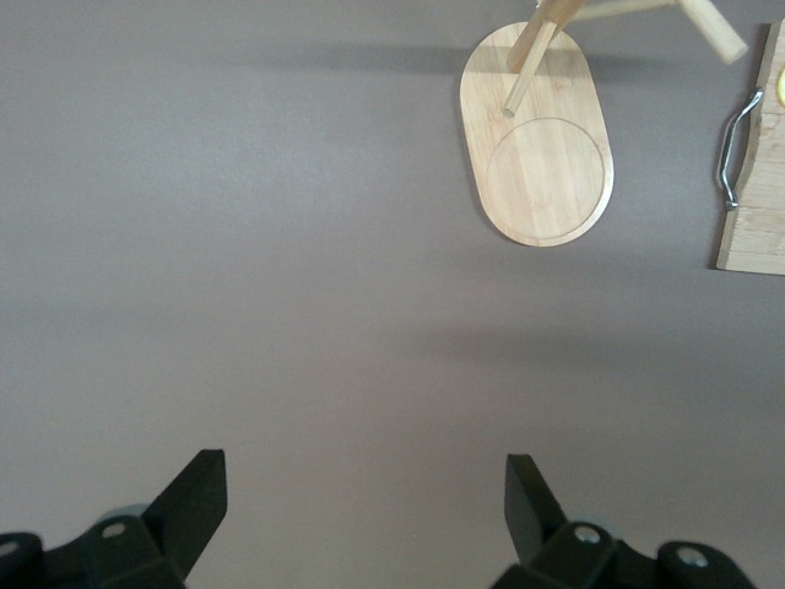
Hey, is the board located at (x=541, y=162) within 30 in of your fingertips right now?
Yep
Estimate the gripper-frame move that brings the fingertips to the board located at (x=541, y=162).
Right by 6.2 in, up by 6.8 in, forward by 13.2 in
